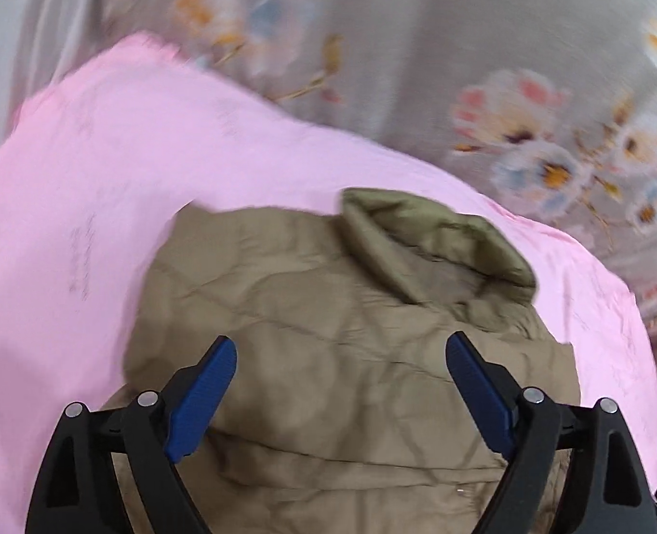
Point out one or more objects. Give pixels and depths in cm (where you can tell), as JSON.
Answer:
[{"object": "tan quilted puffer jacket", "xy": [340, 350], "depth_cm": 20.9}, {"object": "pink sheet", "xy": [74, 181]}]

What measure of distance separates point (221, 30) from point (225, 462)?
59.0 centimetres

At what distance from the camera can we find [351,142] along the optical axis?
47.1 cm

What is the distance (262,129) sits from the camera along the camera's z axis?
0.412 m

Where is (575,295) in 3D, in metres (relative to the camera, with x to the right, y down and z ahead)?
(0.505, 0.066, 0.450)

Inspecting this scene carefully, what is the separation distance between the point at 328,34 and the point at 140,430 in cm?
49.9

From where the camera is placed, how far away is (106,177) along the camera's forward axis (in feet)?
0.846

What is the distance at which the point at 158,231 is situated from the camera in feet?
0.854

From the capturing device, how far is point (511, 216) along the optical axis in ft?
1.744

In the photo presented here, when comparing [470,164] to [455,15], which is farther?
[470,164]

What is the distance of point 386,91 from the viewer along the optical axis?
41.6 centimetres

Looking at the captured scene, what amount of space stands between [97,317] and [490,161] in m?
0.616

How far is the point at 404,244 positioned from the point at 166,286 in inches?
10.35

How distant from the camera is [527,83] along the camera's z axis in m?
0.321

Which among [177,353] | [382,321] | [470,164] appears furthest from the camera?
[470,164]

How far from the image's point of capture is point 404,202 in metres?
0.312

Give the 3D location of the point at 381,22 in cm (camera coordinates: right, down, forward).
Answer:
(7.4, -35.7, 32.0)

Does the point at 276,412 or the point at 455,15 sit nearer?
the point at 276,412
